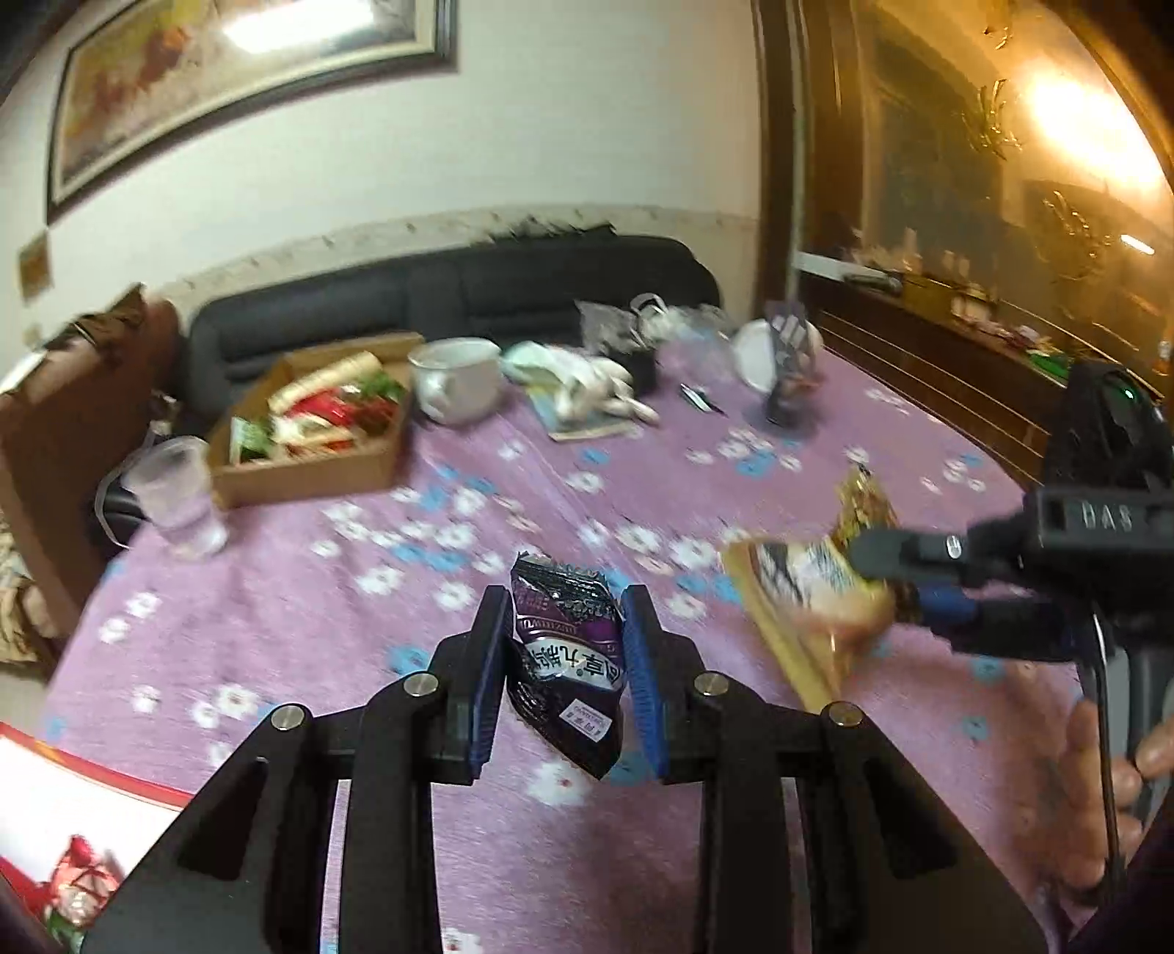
Q: Rebuilding this photo as paper cutout layers, should the dark purple snack packet at pixel (563, 664) be placed behind the white mug?
(1) no
(2) yes
A: 1
Q: Were both items moved onto the same ray from the camera without changing their distances, which would be the occluded one, the white mug or the dark purple snack packet at pixel (563, 664)?
(1) the white mug
(2) the dark purple snack packet
A: 1
